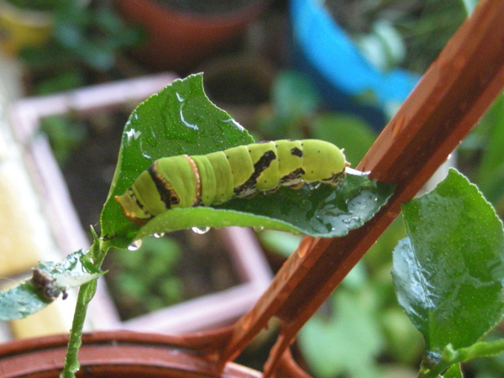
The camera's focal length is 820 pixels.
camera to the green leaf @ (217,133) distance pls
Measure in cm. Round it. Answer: Approximately 16 cm.
